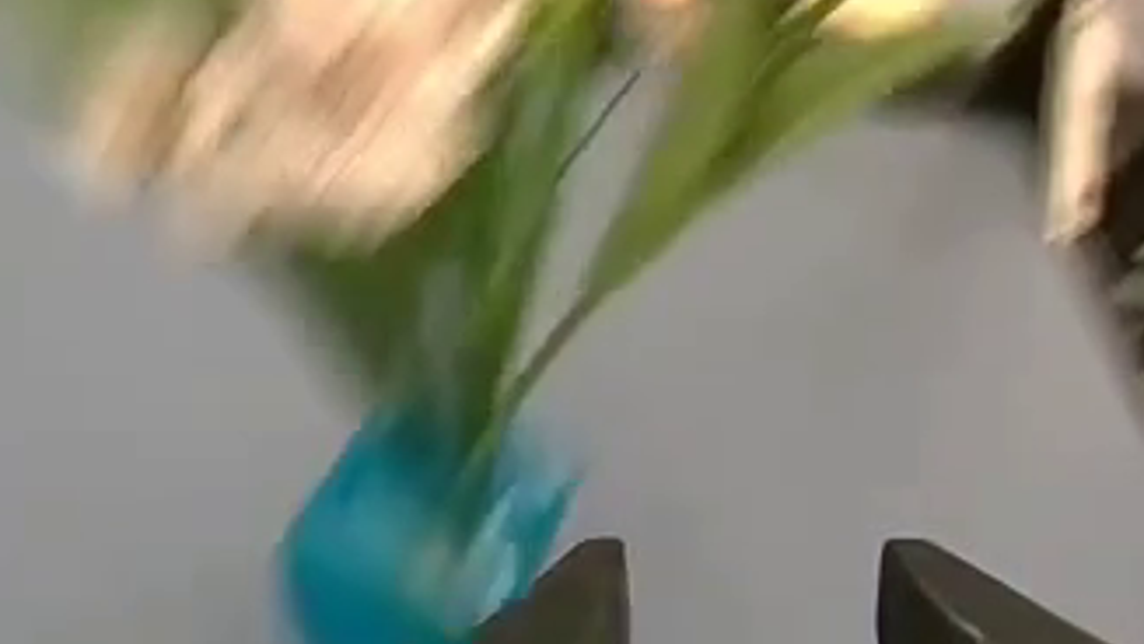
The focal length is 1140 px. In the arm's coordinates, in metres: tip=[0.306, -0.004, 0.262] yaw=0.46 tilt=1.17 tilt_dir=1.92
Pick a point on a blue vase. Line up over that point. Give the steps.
Blue vase: at (414, 547)
Going straight down, the gripper lands: below the image
Error right in the image: about -0.034 m
Error up in the image: about 0.131 m
Image right, in the arm's axes = (cos(yaw), sin(yaw)) = (cos(0.46), sin(0.46)) = (0.896, 0.444)
Image up, in the arm's axes = (-sin(yaw), cos(yaw)) = (-0.444, 0.896)
Move = error right * image right + error up * image up = -0.034 * (0.896, 0.444) + 0.131 * (-0.444, 0.896) = (-0.089, 0.102) m
Goal = tip + move = (0.306, -0.004) + (-0.089, 0.102) = (0.217, 0.098) m
Distance to move = sqrt((-0.089)^2 + 0.102^2) = 0.135 m
Lined up to begin with (within 0.02 m)? 0.135 >= 0.02, so no
